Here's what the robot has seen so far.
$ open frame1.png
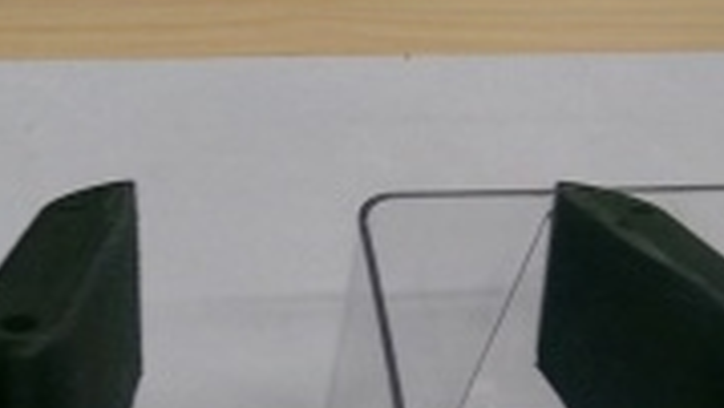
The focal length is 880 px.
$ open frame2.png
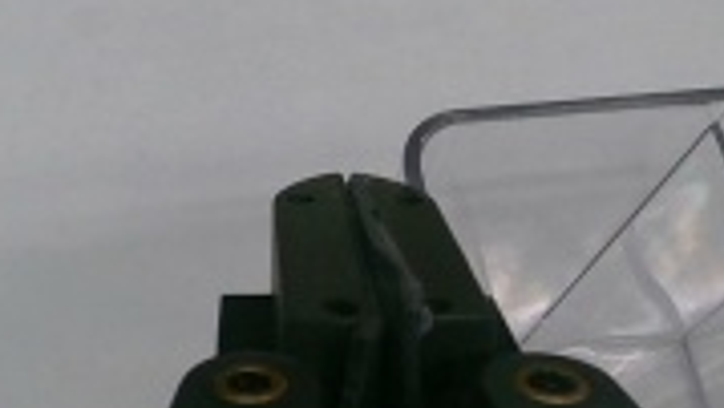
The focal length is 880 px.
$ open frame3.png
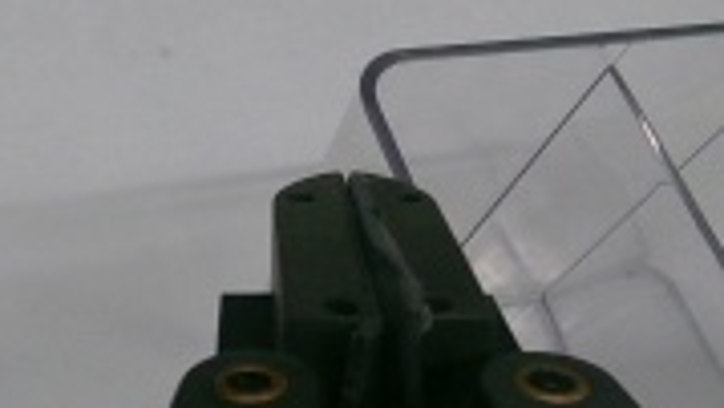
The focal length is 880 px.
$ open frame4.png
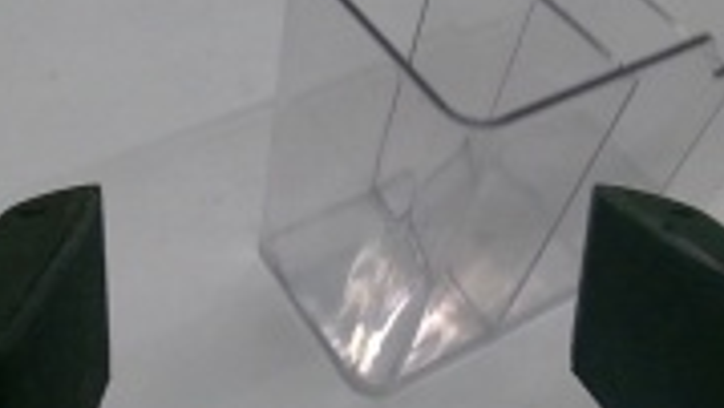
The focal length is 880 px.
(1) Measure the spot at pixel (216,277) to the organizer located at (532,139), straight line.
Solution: Approx. 112 millimetres
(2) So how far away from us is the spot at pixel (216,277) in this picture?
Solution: Approx. 242 millimetres
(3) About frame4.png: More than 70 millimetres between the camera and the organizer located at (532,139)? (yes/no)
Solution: Yes
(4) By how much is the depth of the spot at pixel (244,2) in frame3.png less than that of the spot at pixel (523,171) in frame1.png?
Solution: 95 millimetres
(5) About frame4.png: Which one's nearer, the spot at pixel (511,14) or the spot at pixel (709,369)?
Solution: The spot at pixel (709,369)
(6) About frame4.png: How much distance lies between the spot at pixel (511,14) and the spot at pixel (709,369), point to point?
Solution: Approx. 126 millimetres
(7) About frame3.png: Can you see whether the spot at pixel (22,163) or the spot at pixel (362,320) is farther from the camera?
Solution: The spot at pixel (22,163)
